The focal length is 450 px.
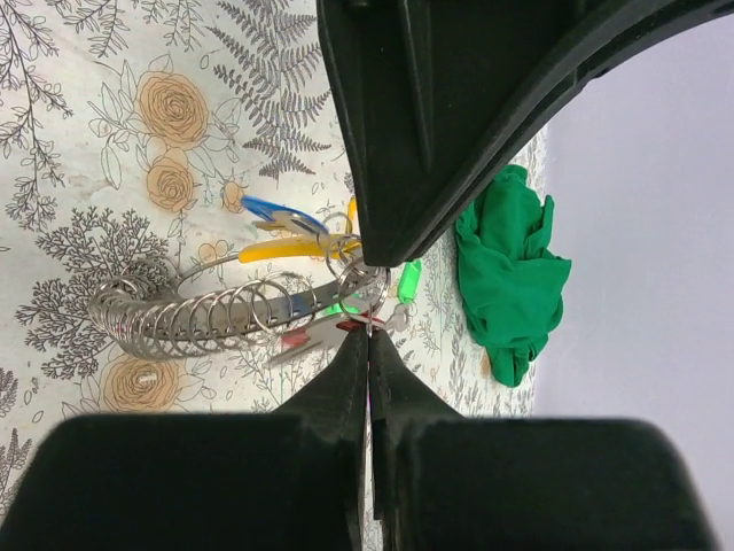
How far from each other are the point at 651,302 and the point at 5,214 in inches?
27.20

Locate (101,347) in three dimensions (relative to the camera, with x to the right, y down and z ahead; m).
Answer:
(-0.130, 0.032, 0.215)

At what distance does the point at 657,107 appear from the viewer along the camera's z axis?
616 mm

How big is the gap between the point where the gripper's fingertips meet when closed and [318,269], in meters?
0.181

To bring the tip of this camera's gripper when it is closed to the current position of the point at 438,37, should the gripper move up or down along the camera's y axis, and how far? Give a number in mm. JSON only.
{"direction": "up", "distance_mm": 79}

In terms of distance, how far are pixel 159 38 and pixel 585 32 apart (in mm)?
222

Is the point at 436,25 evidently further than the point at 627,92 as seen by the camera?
No

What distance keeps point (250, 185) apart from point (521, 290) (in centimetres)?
30.1

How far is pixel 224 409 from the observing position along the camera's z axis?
26.9 centimetres

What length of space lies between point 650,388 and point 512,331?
281mm

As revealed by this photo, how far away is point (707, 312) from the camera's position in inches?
22.58

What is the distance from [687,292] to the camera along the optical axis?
1.928ft

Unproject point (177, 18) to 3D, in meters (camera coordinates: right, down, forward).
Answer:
(-0.104, -0.140, 0.238)

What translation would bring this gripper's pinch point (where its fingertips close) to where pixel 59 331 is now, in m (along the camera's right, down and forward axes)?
(-0.141, 0.004, 0.052)

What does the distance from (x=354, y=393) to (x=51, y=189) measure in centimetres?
18.6

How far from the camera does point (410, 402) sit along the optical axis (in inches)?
3.34

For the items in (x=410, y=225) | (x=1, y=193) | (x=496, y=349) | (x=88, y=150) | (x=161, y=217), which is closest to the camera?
(x=410, y=225)

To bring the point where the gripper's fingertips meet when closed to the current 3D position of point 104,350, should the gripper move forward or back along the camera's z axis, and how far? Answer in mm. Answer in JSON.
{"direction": "forward", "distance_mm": 67}

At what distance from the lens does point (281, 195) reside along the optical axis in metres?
0.297

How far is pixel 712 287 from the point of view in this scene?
0.570m

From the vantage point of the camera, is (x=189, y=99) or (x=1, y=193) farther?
(x=189, y=99)

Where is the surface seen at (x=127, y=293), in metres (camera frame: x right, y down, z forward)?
(-0.120, 0.006, 0.221)

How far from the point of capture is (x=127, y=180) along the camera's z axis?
0.222m

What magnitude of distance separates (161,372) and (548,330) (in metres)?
0.436

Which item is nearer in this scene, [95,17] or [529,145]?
[95,17]

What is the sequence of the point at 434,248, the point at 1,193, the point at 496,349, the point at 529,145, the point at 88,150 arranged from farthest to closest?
the point at 529,145 → the point at 496,349 → the point at 434,248 → the point at 88,150 → the point at 1,193

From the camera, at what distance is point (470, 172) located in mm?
117
